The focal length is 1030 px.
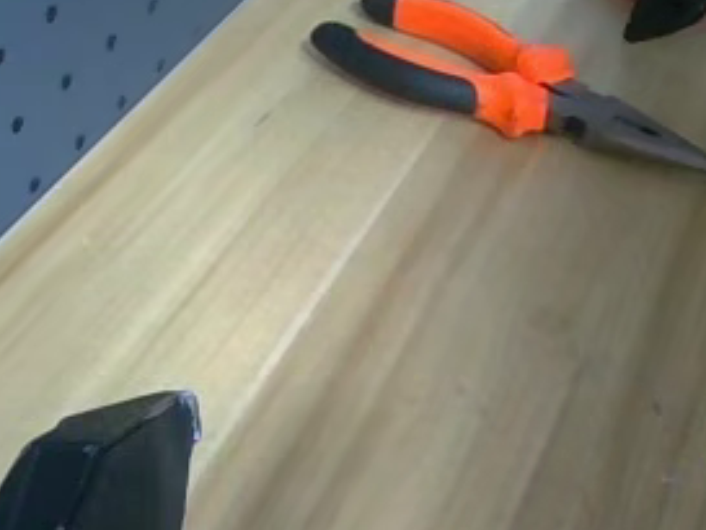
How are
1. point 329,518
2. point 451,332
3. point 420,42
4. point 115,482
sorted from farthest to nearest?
point 420,42
point 451,332
point 329,518
point 115,482

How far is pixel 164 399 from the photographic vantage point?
100 millimetres

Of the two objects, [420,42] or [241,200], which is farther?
[420,42]

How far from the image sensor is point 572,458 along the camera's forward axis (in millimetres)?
286

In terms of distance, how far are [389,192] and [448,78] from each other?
2.27 inches

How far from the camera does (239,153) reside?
1.192 ft

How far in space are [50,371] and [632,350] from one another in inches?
6.86

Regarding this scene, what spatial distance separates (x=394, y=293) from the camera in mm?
323

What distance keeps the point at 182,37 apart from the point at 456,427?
190mm

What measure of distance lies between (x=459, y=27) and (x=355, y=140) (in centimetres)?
7.4

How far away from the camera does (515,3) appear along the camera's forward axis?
0.443 meters

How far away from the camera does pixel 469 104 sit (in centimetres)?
38.1

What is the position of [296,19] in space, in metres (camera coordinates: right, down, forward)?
(-0.023, -0.099, 0.422)

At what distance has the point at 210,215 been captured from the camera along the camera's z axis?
0.342 m

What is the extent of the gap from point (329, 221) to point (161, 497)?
0.829 ft

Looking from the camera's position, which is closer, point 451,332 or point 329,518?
point 329,518

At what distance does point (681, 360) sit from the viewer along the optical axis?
313mm

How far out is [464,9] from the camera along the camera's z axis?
0.413m

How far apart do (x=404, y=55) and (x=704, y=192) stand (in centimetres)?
12.7

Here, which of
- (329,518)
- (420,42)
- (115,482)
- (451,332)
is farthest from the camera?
(420,42)

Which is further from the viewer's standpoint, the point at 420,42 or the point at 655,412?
the point at 420,42

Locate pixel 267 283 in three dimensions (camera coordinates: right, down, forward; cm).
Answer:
(-2.6, 0.6, 32.3)

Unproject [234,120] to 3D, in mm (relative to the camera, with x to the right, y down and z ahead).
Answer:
(-43, -52, 377)
